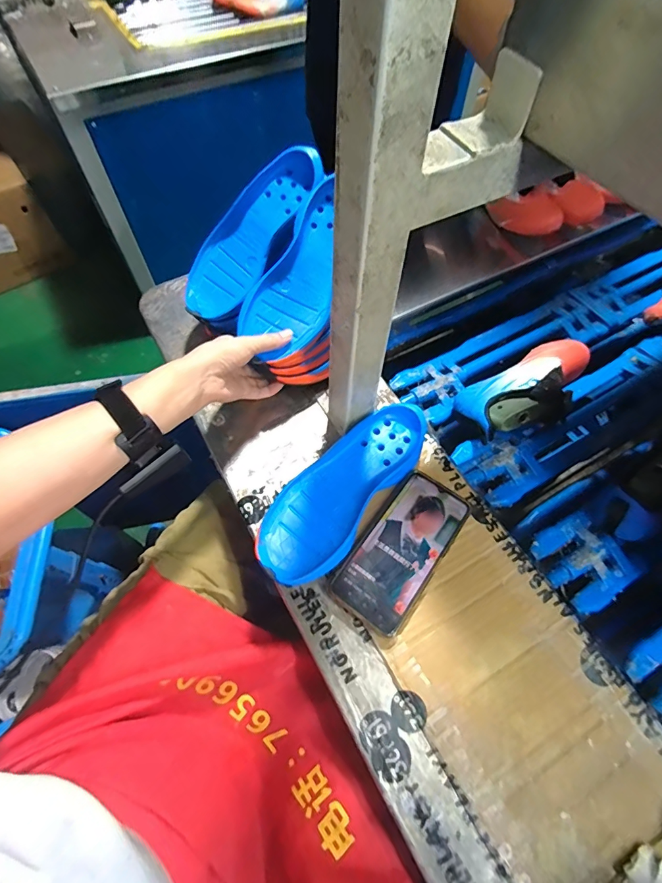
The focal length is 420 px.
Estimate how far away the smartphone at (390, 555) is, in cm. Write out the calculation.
Edges: (450, 491), (356, 617)
Actual size parallel to the image plane ≈ 16.2 cm
Size in the image = √((450 - 356)² + (617 - 491)²) = 157 px
Distance = focal length × actual size / size in the image = 420 × 16.2 / 157 = 43.3 cm
